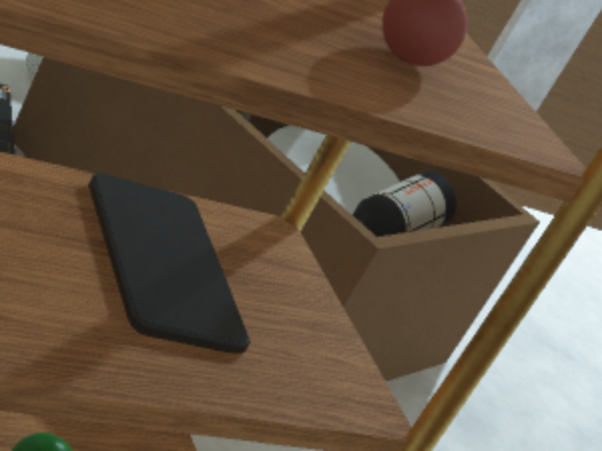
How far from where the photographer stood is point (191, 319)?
0.726 m

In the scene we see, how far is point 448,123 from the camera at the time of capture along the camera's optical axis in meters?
0.638

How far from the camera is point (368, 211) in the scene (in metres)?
1.144

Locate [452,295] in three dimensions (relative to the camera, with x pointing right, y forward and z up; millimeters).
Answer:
(132, 1169, -61)

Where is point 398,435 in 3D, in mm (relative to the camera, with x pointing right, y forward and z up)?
(54, 743, -117)

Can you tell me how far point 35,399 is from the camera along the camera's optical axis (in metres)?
0.630

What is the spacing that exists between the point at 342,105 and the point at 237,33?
59mm

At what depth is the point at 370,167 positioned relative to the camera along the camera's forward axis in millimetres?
1248

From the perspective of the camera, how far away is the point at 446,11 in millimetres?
659

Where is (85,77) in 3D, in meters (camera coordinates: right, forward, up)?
(-0.187, 1.168, 0.129)

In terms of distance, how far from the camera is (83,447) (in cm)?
89.9

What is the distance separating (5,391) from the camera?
62.1cm

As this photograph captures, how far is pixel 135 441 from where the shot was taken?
931mm
